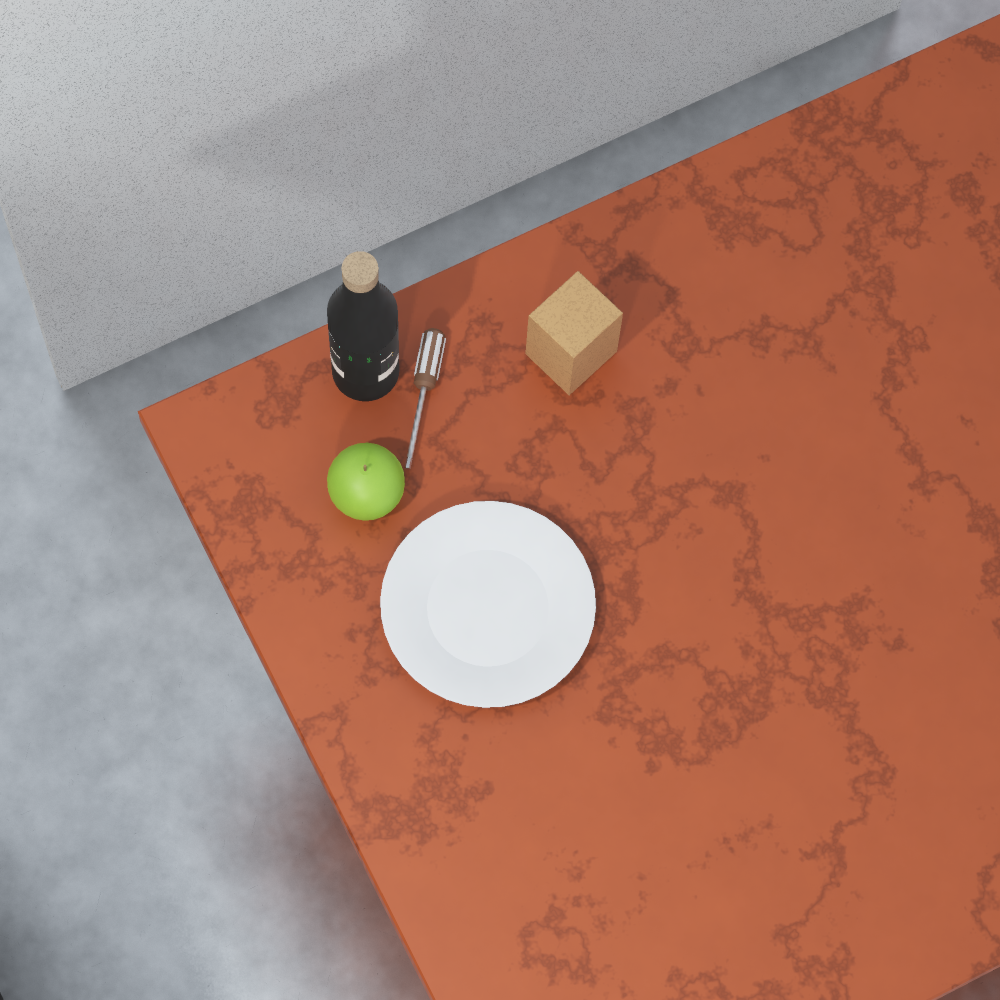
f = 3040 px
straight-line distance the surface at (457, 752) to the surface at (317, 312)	105 centimetres
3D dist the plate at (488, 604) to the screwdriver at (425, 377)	21 centimetres
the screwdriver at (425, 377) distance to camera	268 centimetres
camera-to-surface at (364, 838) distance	257 centimetres
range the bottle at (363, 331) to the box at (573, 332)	19 centimetres
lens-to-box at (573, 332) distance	262 centimetres
